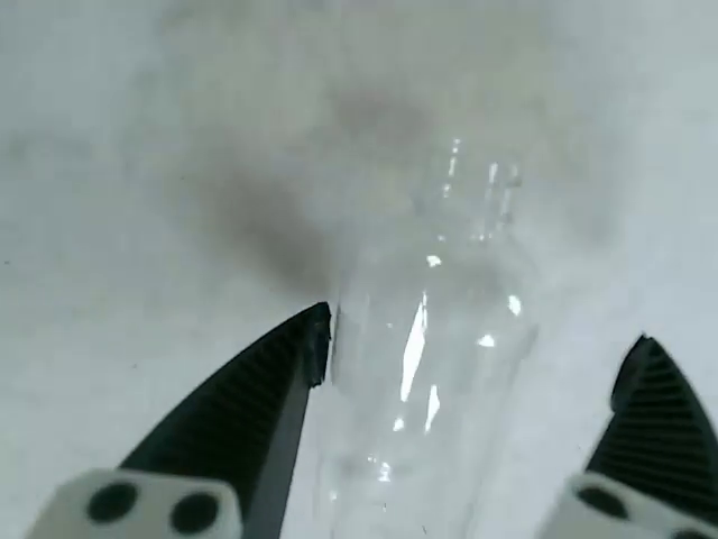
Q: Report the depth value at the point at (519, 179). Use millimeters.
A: Roughly 138 mm from the viewpoint.
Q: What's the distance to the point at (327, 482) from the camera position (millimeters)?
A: 172 mm or so.
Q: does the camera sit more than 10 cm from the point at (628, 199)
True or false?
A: True.
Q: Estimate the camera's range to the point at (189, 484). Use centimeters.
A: Its depth is about 7.6 cm.
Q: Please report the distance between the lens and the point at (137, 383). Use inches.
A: Approximately 6.0 in.
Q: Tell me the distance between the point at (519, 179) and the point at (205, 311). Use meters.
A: 0.095 m
